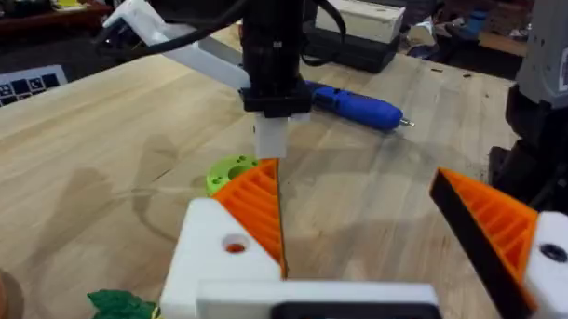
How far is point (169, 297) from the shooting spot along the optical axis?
11.1 centimetres

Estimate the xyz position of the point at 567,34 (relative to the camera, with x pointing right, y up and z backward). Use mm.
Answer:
(262, 115, -319)

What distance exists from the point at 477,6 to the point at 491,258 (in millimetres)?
1926

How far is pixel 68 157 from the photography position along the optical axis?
0.438 m

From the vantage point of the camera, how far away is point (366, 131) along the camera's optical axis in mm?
571

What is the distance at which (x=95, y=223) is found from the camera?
14.01 inches

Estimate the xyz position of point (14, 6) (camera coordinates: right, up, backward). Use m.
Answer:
(-0.960, 0.544, -1.192)

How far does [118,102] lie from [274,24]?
389 mm

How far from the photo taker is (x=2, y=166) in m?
0.412

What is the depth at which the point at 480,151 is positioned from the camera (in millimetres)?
555

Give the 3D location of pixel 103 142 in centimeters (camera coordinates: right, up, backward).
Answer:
(-25.4, 2.4, -47.2)

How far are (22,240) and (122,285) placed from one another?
12.1 centimetres

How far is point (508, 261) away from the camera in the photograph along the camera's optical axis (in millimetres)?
143

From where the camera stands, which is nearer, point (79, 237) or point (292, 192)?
point (79, 237)

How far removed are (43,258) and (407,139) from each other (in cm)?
51.2

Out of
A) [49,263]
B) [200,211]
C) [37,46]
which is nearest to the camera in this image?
[200,211]

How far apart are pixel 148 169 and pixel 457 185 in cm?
37.0

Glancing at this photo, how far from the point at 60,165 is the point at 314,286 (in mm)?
436

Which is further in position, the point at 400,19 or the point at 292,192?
the point at 400,19

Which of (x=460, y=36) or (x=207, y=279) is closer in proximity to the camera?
(x=207, y=279)

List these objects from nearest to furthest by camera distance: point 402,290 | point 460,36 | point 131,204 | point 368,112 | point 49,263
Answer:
point 402,290 < point 49,263 < point 131,204 < point 368,112 < point 460,36

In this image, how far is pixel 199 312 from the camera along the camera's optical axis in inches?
4.26

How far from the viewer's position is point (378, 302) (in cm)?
10.0
